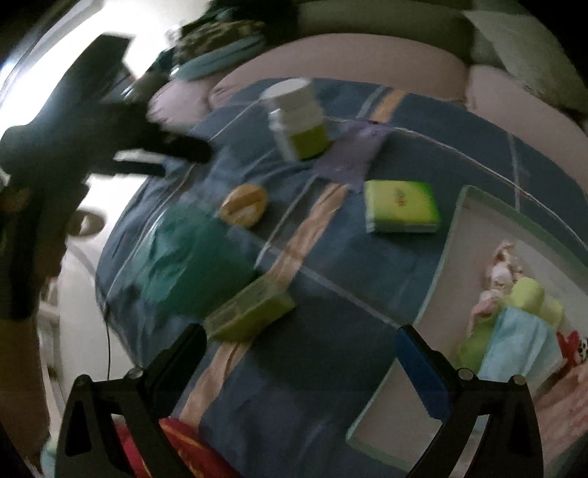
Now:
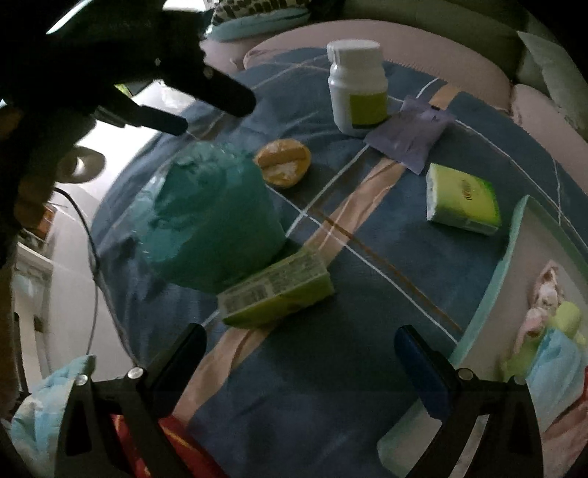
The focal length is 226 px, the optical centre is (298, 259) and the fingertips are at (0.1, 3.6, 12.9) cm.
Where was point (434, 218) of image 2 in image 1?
[375, 229]
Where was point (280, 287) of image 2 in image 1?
[244, 309]
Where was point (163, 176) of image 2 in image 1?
[151, 232]
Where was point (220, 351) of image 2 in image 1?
[216, 363]
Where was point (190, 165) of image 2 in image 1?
[170, 226]
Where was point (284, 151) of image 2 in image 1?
[244, 196]
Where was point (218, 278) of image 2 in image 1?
[203, 306]
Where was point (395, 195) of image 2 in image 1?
[340, 216]
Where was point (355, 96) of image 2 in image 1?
[295, 135]
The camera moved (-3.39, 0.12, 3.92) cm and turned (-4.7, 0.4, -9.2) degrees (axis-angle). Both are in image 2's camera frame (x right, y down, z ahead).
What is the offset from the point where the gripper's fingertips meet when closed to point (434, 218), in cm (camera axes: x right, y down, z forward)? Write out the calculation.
Same point in image 1: (375, 229)
Lens distortion: too large to triangulate
Depth by eye ≈ 14.8 cm
Right of the camera ≈ 10.4 cm
Down from the camera ≈ -3.1 cm
Offset = (right, down, depth) - fingertips = (10.4, -3.1, 14.8) - (0.1, 3.6, 12.9) = (10.3, -6.7, 1.9) cm
Between the fingers? no
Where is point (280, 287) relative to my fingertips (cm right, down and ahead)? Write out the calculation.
Same point in image 1: (244, 309)
Lens distortion: small
Without the rotation = (244, 309) rotated by (4.7, -0.4, 9.2) degrees = (237, 281)
Parallax in x = 237 - 280 = -43 px
Pixels from centre = 237 - 298 = -61 px
Depth = (focal length * move right - pixels from centre * move ahead) / parallax = (226 * (-3.39) - (-61) * 3.92) / (-43) = (-766.14 - (-239.12)) / (-43) = -527.02 / (-43) = 12.3 cm
Right of the camera = (x - centre x) * depth / focal length = (280 - 298) * 12.3 / 226 = -1.0 cm
Down from the camera = (y - centre y) * depth / focal length = (287 - 259) * 12.3 / 226 = 1.5 cm
Offset = (right, down, depth) - fingertips = (-1.0, 1.5, 12.3) - (0.1, 3.6, 12.9) = (-1.1, -2.1, -0.6) cm
Between the fingers? no
